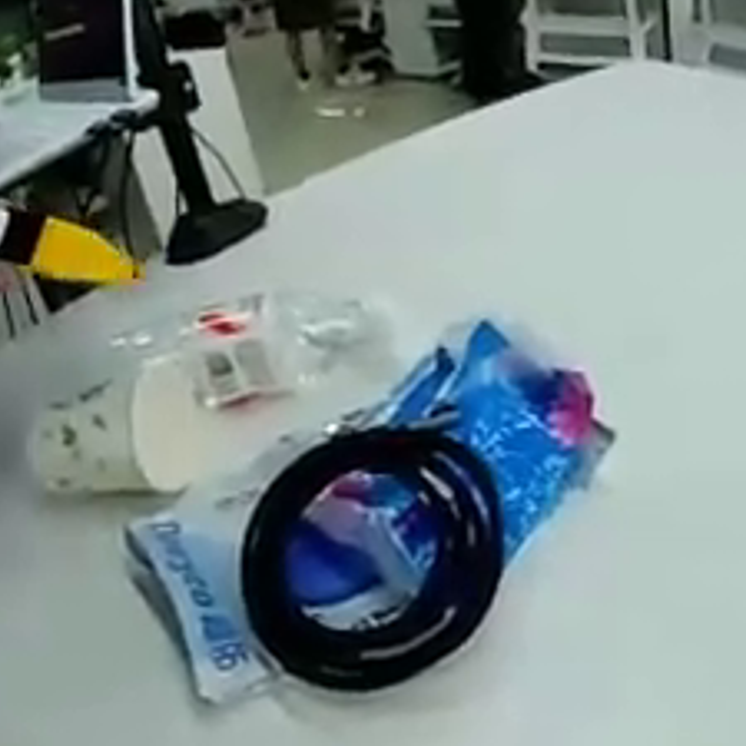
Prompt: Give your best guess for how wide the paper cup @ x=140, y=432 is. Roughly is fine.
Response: 6 cm

